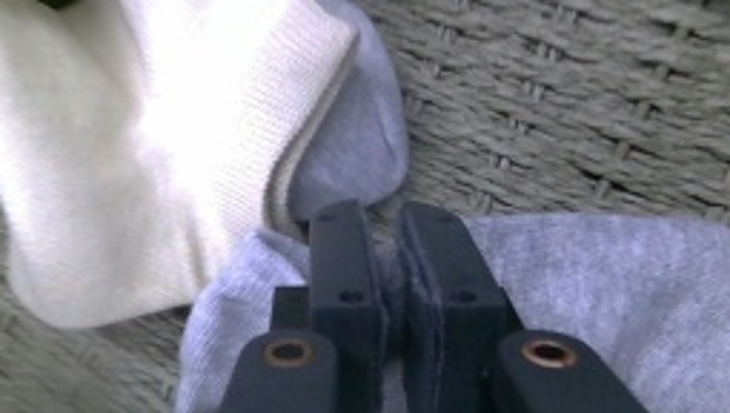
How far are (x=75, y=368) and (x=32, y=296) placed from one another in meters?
0.040

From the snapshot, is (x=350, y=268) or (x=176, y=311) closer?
(x=350, y=268)

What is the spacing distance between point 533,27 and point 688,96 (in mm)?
41

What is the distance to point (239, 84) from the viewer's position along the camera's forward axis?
5.23 inches

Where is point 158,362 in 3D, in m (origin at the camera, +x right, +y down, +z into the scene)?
(-0.055, 0.042, 0.162)

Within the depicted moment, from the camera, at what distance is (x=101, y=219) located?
0.444ft

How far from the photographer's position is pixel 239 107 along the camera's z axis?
0.133 meters

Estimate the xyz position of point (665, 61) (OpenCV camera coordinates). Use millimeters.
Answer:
(73, -35, 158)

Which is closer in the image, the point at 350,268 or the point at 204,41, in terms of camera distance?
the point at 350,268

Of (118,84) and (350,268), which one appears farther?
(118,84)

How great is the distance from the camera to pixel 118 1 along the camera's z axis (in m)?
0.140

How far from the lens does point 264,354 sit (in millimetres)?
71

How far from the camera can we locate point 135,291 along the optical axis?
140mm

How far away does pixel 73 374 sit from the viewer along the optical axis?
0.165 m

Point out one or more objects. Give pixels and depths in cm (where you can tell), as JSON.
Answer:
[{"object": "cream ribbed sock", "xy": [135, 113], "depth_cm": 14.2}, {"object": "grey cotton sock", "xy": [668, 314]}]

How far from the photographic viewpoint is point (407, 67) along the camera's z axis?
0.552 feet

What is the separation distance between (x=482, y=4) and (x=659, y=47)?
0.045m

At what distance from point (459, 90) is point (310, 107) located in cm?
5.1
